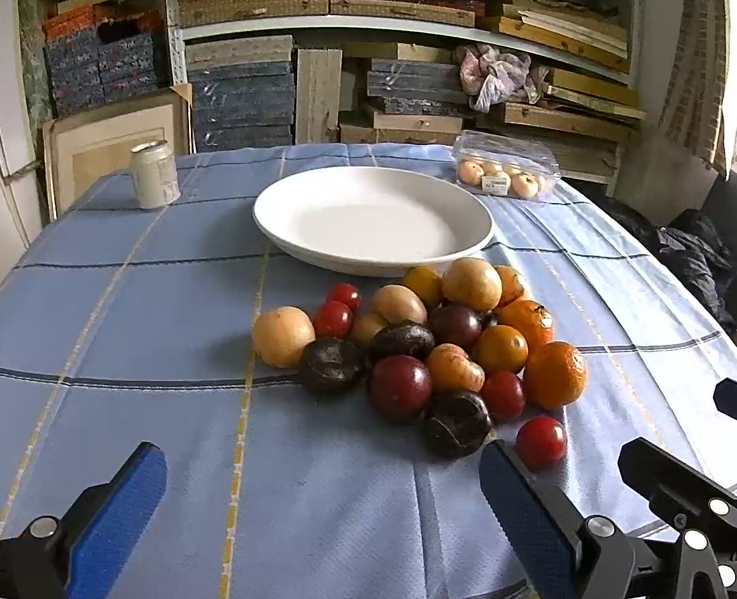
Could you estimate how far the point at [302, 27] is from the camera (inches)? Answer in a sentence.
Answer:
Measured from the camera, the point at [302, 27] is 44.7 in away.
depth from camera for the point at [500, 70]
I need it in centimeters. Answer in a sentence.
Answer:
From where the picture was taken, the point at [500, 70] is about 123.7 cm away.
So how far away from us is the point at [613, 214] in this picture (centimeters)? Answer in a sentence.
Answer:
Looking through the camera, the point at [613, 214] is about 141.3 cm away.
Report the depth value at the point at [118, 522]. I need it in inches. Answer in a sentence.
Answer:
Along the camera's viewing axis, the point at [118, 522] is 2.7 in out.
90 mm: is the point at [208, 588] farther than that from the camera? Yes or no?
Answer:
yes
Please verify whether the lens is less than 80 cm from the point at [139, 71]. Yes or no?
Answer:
no
